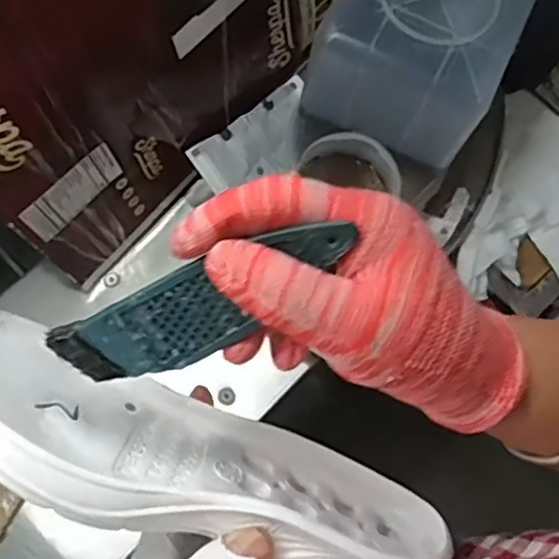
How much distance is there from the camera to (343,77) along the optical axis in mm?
476

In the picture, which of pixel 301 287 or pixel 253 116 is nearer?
pixel 301 287

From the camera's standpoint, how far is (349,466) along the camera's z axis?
0.329m

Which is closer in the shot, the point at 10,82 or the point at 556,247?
the point at 10,82

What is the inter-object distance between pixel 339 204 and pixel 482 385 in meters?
0.088

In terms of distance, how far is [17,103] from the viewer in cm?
39.6

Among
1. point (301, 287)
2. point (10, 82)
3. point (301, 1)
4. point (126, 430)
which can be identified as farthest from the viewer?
point (301, 1)

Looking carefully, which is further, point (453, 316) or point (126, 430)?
point (126, 430)

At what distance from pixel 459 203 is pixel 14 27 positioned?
38.8 cm

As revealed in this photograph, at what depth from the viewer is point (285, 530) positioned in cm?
26.5

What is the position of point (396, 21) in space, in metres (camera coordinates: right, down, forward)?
(0.082, -0.180, 0.453)

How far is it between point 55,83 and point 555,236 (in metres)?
0.439

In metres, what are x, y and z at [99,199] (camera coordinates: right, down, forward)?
(-0.144, -0.065, 0.524)

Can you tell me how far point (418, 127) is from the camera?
19.47 inches

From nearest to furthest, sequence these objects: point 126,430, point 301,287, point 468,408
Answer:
point 301,287
point 468,408
point 126,430

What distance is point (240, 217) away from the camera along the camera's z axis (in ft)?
0.766

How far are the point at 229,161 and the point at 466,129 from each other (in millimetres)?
204

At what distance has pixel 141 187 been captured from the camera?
0.553 m

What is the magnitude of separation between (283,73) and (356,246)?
0.422m

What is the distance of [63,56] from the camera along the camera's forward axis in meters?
0.398

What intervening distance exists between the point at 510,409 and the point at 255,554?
0.112m

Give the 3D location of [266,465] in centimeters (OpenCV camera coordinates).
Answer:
(-0.6, 8.9, 32.2)

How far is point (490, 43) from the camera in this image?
18.00 inches
